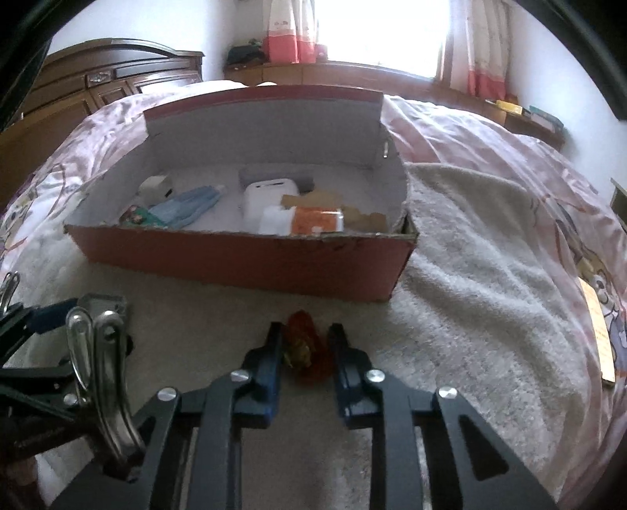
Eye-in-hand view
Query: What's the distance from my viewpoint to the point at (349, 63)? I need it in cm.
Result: From the lens, the point at (349, 63) is about 170.2 centimetres away.
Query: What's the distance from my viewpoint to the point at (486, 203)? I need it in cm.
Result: From the lens, the point at (486, 203) is about 20.6 centimetres away.
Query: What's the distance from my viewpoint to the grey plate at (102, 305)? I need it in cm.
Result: From the lens, the grey plate at (102, 305) is about 13.1 centimetres away.
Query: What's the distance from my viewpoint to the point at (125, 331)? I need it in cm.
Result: From the lens, the point at (125, 331) is about 12.5 centimetres away.
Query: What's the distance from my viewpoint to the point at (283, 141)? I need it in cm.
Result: From the lens, the point at (283, 141) is about 22.7 centimetres away.
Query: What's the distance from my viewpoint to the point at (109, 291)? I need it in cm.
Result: From the lens, the point at (109, 291) is about 14.7 centimetres away.
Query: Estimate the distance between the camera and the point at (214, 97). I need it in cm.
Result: The distance from the camera to the point at (214, 97) is 19.1 centimetres.
